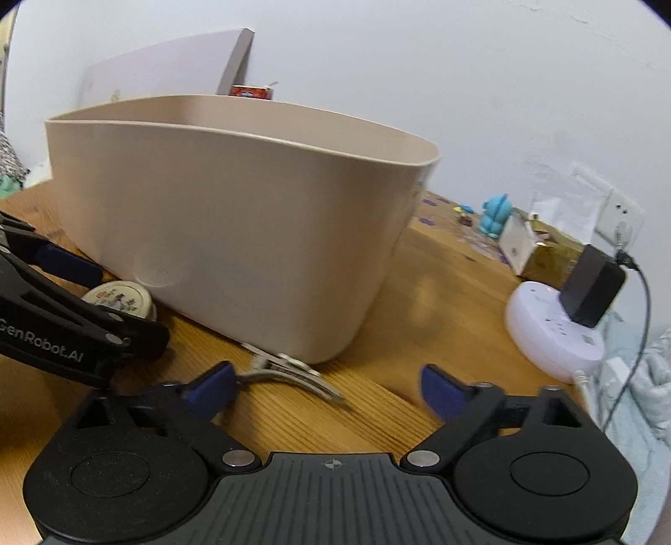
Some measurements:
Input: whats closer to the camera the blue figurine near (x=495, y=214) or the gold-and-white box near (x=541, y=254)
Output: The blue figurine near (x=495, y=214) and the gold-and-white box near (x=541, y=254) differ in depth, and the closer of them is the gold-and-white box.
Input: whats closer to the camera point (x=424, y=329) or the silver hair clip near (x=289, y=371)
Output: Point (x=424, y=329) and the silver hair clip near (x=289, y=371) differ in depth, and the closer of them is the silver hair clip near (x=289, y=371).
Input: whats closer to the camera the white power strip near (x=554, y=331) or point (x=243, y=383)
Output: The white power strip near (x=554, y=331) and point (x=243, y=383) differ in depth, and the closer of them is point (x=243, y=383).
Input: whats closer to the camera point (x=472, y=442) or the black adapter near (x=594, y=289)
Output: Point (x=472, y=442) and the black adapter near (x=594, y=289) differ in depth, and the closer of them is point (x=472, y=442).
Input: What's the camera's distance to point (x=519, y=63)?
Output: The estimated depth of point (x=519, y=63) from the camera is 35.9 centimetres.
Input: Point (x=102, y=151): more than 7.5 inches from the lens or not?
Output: no
